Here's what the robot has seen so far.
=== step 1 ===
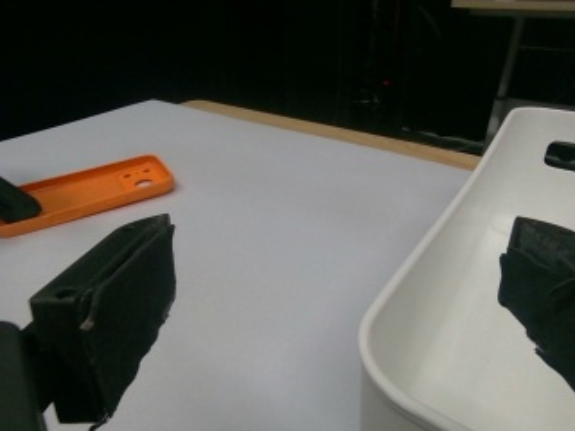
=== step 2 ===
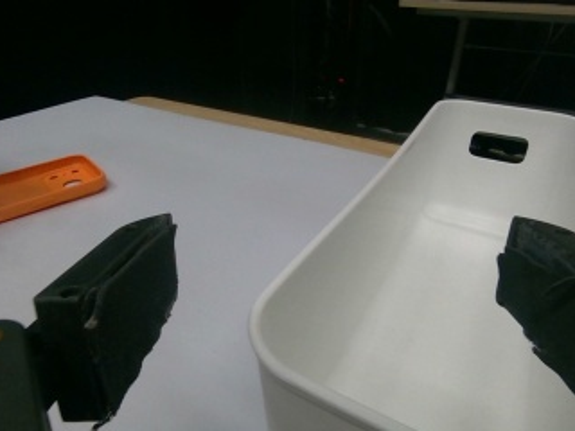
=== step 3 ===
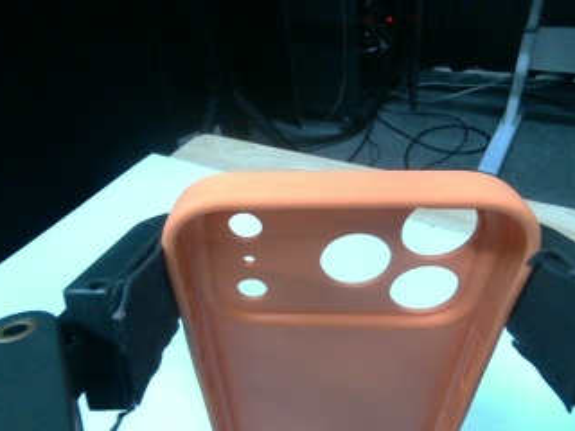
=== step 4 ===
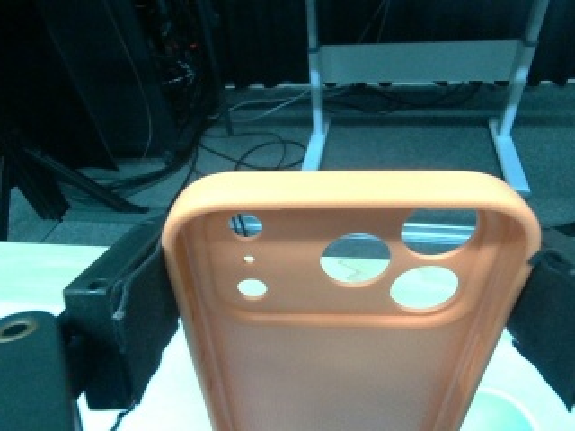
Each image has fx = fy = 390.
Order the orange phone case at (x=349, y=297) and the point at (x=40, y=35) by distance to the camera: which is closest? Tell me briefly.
I'd say the orange phone case at (x=349, y=297).
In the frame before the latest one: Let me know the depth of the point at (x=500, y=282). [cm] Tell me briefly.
Somewhere near 8.1 cm.
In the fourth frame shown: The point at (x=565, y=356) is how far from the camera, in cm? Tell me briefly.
Somewhere near 7.0 cm.
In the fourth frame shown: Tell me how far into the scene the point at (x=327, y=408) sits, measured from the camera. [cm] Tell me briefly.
Looks like 11.5 cm.
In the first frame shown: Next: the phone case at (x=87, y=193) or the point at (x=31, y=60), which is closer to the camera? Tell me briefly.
Looks like the phone case at (x=87, y=193).
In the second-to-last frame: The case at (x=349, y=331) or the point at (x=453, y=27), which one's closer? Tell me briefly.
The case at (x=349, y=331) is the nearer one.
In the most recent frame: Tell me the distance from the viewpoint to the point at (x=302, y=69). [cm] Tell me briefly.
Close to 202.0 cm.
